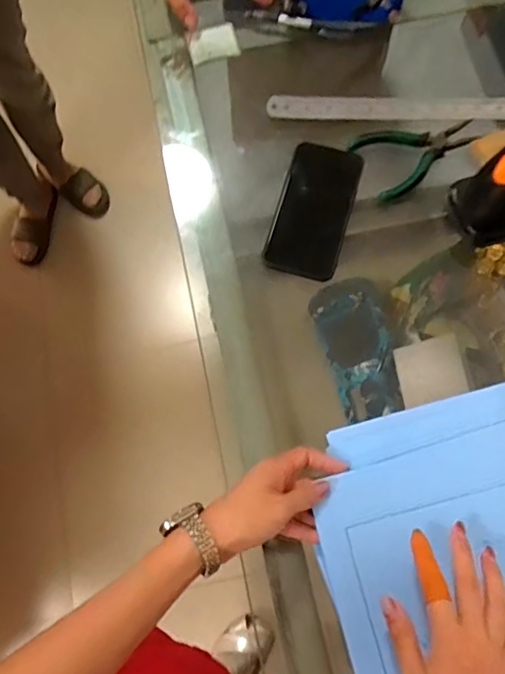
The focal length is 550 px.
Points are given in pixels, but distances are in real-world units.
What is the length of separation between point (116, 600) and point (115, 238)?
4.396 feet

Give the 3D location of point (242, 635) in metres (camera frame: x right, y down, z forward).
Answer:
(-0.022, 0.671, 1.230)

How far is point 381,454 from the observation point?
20.74 inches

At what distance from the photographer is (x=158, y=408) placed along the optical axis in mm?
1621

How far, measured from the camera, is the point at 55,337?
1596 mm

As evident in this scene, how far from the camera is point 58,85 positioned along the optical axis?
1.352 metres

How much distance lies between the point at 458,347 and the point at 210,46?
0.873 m

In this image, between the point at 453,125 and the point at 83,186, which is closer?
the point at 453,125

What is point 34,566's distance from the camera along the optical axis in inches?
59.66

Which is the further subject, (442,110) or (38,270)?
(38,270)

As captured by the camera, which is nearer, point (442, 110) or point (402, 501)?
point (402, 501)

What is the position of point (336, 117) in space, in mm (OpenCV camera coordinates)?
(101, -264, 664)

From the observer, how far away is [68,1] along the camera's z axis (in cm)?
123.8

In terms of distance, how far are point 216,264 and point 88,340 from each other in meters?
1.109

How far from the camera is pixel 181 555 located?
0.421 meters

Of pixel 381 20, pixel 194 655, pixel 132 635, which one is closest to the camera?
pixel 132 635

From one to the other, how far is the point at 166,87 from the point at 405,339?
903 mm

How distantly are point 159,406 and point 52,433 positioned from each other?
31.9 cm

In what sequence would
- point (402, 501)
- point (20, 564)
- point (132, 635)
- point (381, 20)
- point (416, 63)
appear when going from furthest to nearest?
point (416, 63)
point (20, 564)
point (381, 20)
point (402, 501)
point (132, 635)

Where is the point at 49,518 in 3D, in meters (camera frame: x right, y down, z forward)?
(-0.579, 0.517, 1.558)

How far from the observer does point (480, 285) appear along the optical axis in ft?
4.300

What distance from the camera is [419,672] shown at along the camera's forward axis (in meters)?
0.406

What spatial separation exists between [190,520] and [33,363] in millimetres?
1292
